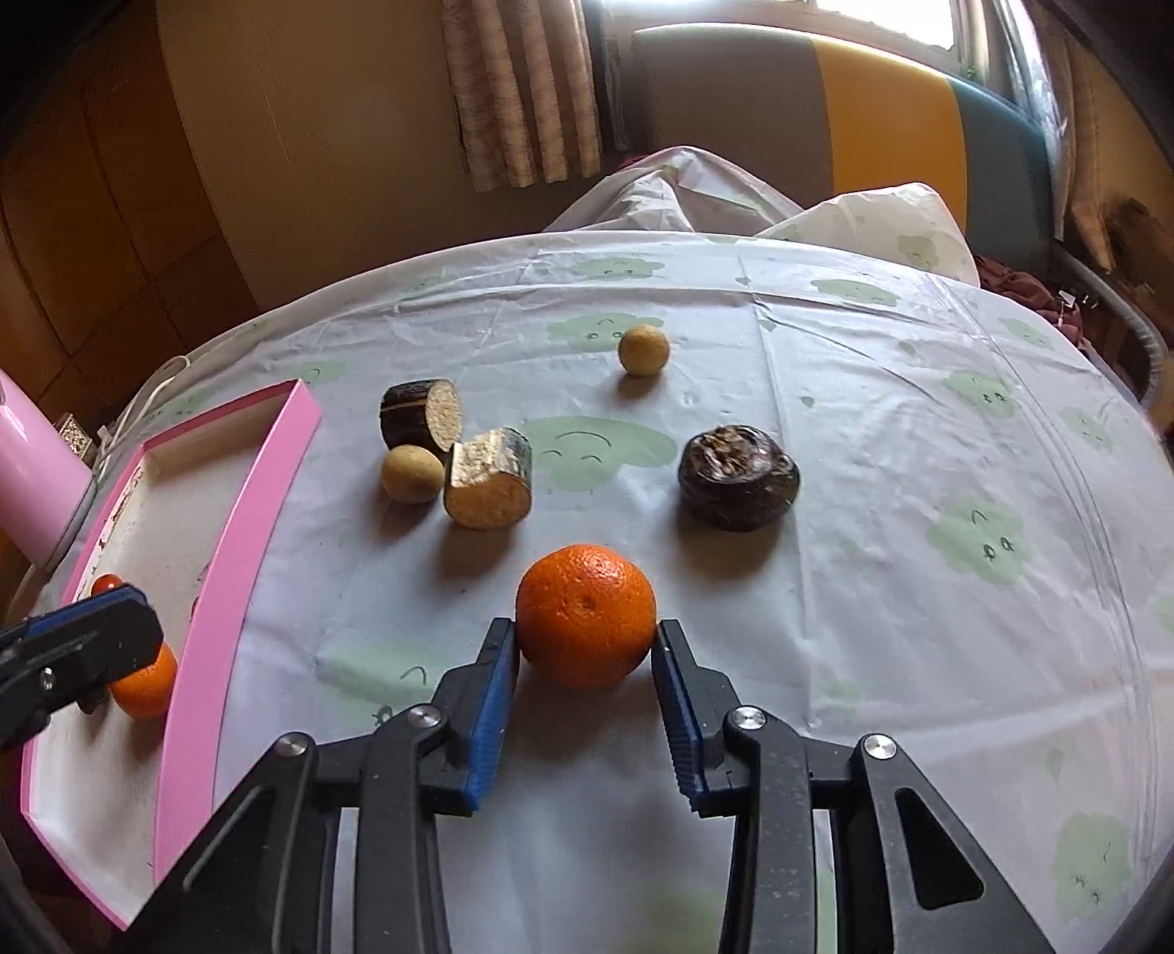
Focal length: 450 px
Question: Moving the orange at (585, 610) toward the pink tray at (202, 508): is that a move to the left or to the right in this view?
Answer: left

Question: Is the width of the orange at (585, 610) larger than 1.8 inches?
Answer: nope

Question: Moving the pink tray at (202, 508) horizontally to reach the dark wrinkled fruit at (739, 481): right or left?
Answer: right

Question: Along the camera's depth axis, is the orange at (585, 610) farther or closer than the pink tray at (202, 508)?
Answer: closer

